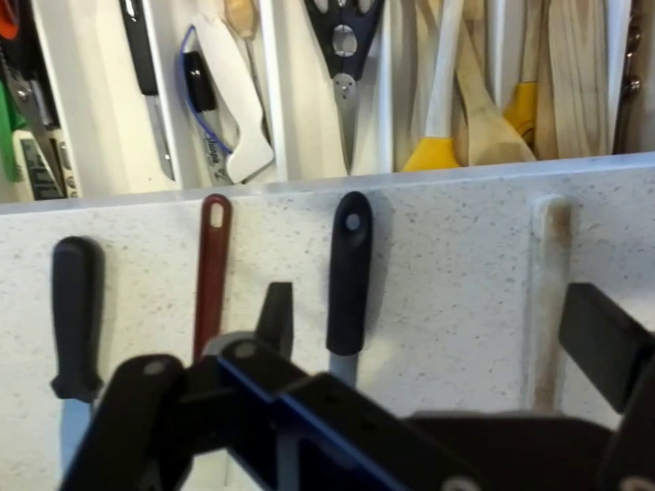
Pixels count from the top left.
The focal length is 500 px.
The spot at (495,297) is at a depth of 35.7 cm.
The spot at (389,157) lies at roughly 43.8 cm from the camera.
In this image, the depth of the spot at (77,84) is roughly 45.0 cm.
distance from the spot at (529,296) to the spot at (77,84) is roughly 42.1 cm
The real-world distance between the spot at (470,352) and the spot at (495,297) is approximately 4.7 cm.
